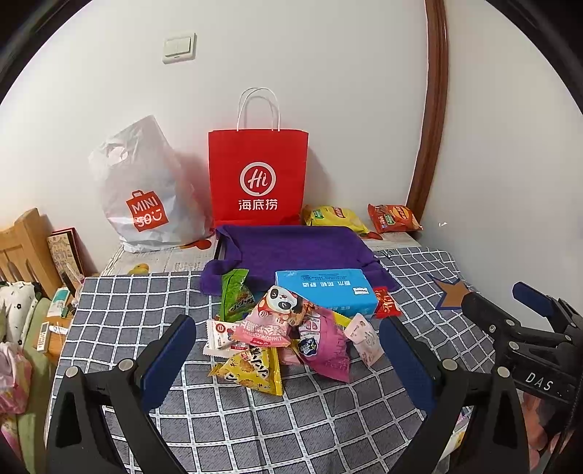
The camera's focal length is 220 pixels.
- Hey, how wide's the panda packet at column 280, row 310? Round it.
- The width of the panda packet at column 280, row 310 is 2 inches.
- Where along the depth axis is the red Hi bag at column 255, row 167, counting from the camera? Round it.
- By my estimate, the red Hi bag at column 255, row 167 is 19 inches from the camera.
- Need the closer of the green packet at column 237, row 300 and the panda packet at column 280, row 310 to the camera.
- Of the two, the green packet at column 237, row 300 and the panda packet at column 280, row 310, the one nearest the camera is the panda packet.
